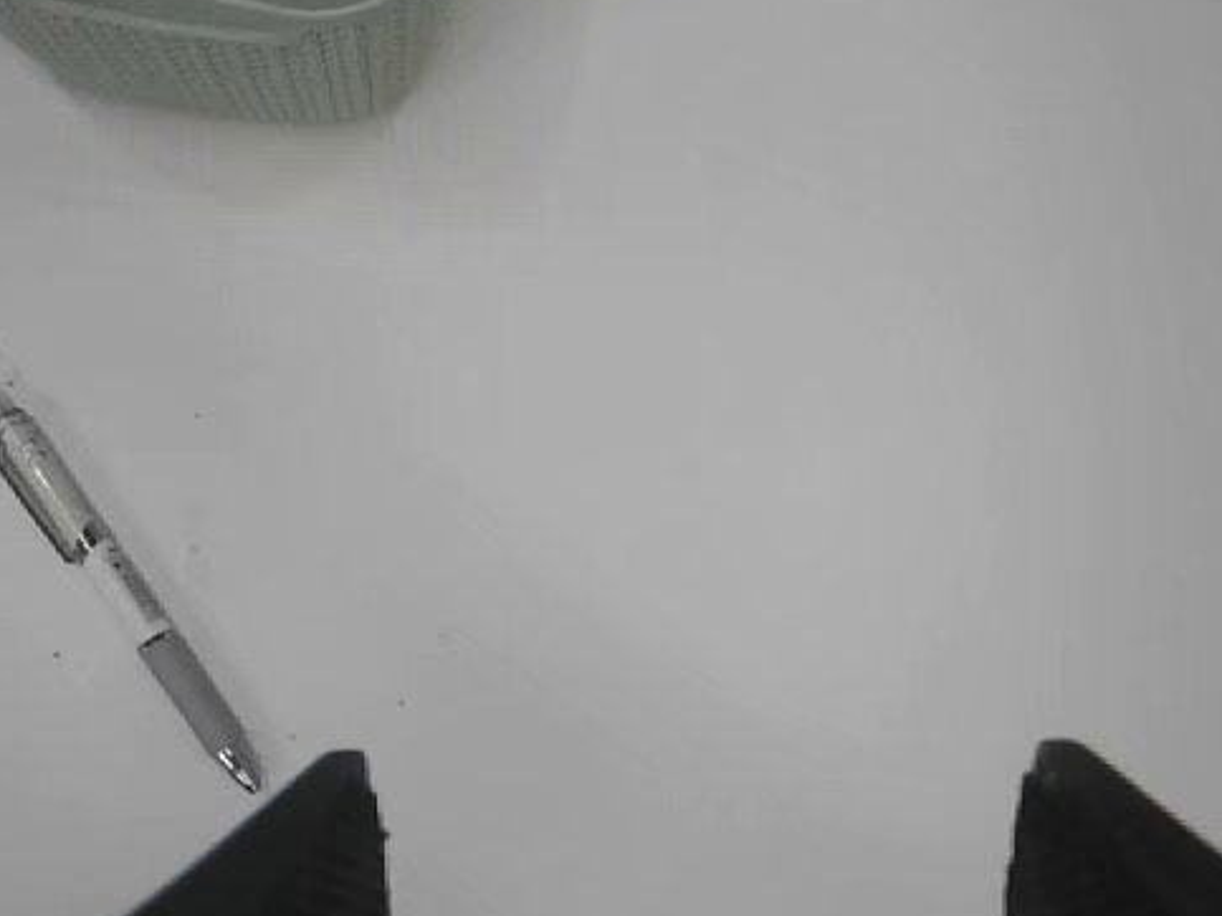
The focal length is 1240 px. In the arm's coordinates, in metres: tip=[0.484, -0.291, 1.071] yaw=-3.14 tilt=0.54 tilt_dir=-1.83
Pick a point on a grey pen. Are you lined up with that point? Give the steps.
Grey pen: at (29, 461)
Going straight down, the gripper lands at: (542, 683)
Error right in the image ~ -0.155 m
Error up in the image ~ 0.070 m
Image right, in the arm's axes = (cos(yaw), sin(yaw)) = (cos(-3.14), sin(-3.14)) = (-1.000, -0.002)
Image up, in the arm's axes = (-sin(yaw), cos(yaw)) = (0.002, -1.000)
Move = error right * image right + error up * image up = -0.155 * (-1.000, -0.002) + 0.070 * (0.002, -1.000) = (0.155, -0.070) m
Target = tip + move = (0.484, -0.291) + (0.155, -0.070) = (0.639, -0.361) m
Distance to move = sqrt(0.155**2 + (-0.070)**2) = 0.170 m
Lined up (within 0.02 m)? 0.170 >= 0.02, so no
